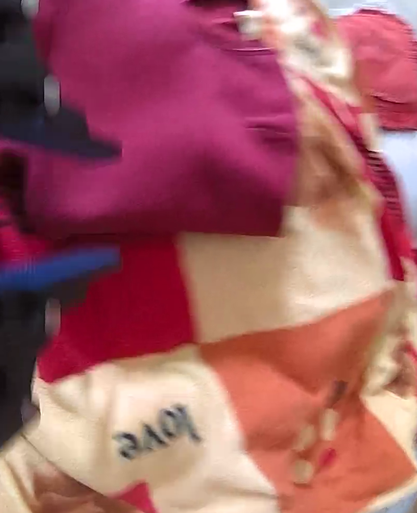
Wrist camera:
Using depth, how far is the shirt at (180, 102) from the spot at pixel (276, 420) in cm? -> 22.7 centimetres.
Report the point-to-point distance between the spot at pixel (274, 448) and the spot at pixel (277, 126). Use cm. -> 23.8 centimetres.
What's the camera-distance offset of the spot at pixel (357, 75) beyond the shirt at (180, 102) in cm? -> 28.3 centimetres.
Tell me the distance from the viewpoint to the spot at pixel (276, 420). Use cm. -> 20.5 centimetres.
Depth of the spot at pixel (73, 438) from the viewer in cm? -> 13.6 centimetres.
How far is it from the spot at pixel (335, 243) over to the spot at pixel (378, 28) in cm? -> 79.0 centimetres.
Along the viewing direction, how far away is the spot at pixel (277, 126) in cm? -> 21.9 centimetres.
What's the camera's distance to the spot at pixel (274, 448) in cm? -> 20.5 centimetres.
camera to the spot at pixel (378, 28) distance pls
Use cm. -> 62.3 centimetres.
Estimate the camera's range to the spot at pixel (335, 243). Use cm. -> 25.6 centimetres.
